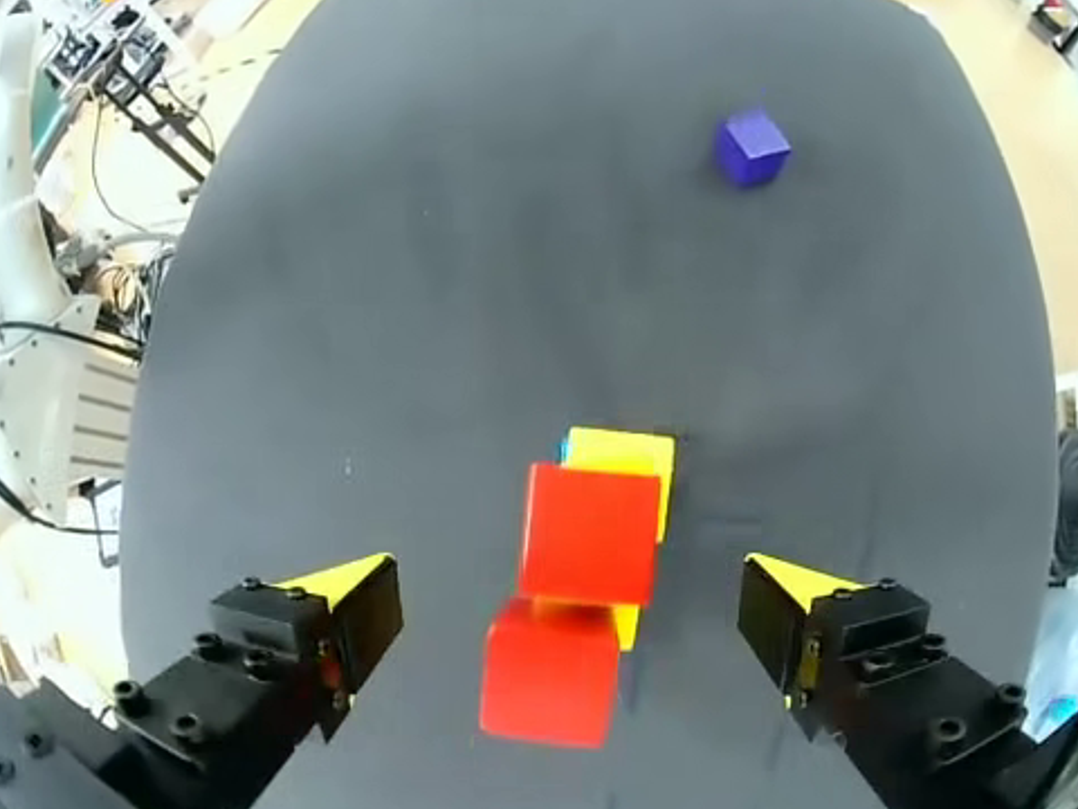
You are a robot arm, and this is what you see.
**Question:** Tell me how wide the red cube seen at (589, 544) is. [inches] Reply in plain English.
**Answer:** To grasp the red cube seen at (589, 544), the gripper must open about 1.2 in.

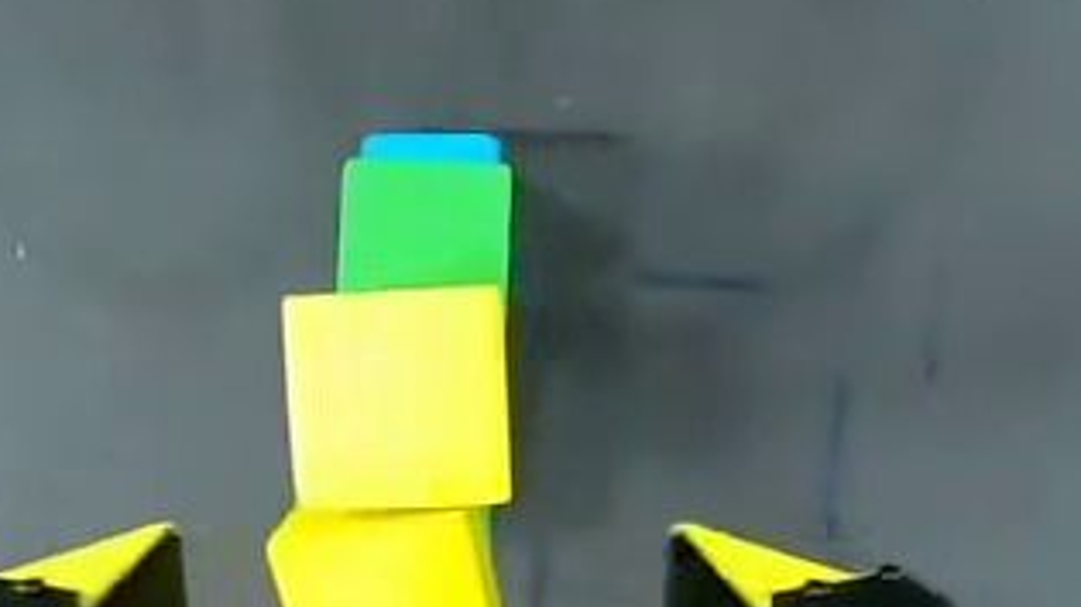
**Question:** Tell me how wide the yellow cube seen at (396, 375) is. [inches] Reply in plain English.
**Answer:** To grasp the yellow cube seen at (396, 375), the gripper must open about 1.2 in.

